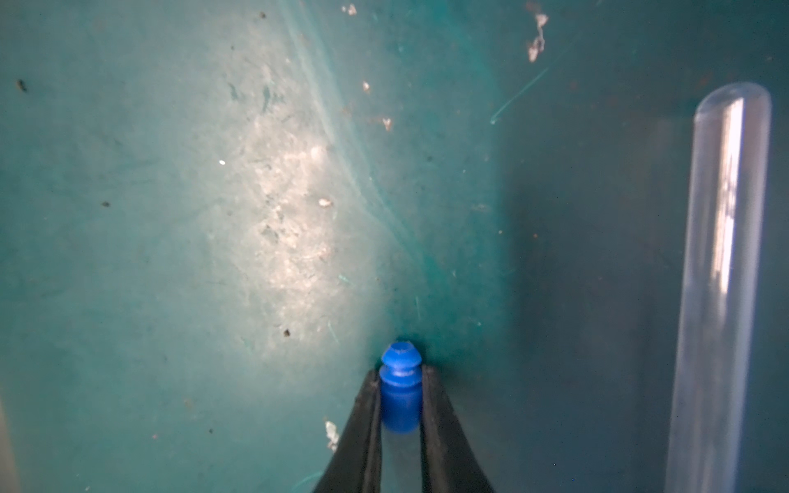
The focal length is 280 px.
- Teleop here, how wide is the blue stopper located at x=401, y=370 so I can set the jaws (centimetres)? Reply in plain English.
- Width-wise, the blue stopper located at x=401, y=370 comes in at 1.2 cm.
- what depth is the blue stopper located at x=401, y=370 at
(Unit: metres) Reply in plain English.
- The z-distance from the camera to the blue stopper located at x=401, y=370 is 0.085 m.
